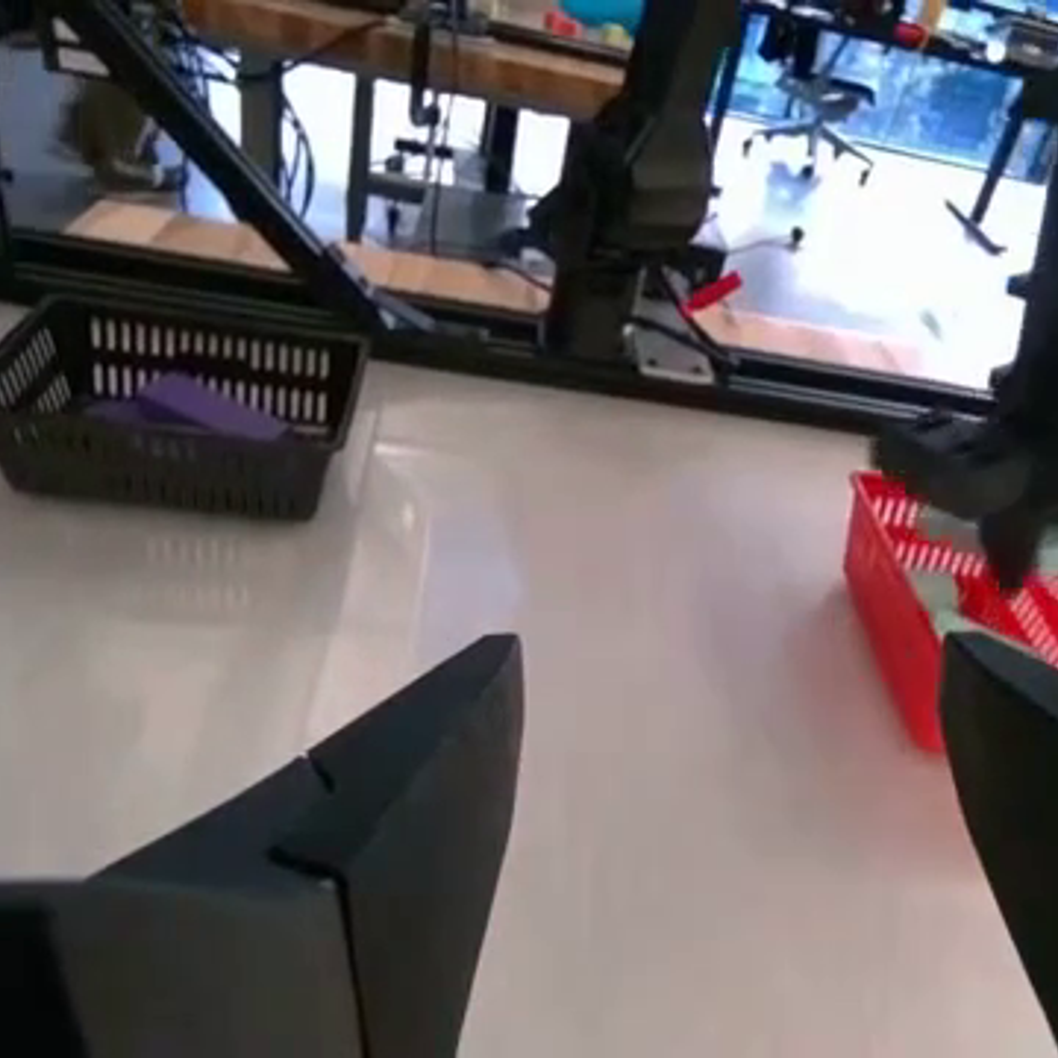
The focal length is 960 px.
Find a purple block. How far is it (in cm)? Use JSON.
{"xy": [177, 398], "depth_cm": 44.9}
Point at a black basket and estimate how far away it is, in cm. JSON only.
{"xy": [86, 351], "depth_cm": 48.1}
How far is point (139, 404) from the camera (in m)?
0.450
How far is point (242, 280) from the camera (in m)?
0.603
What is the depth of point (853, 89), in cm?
395.9
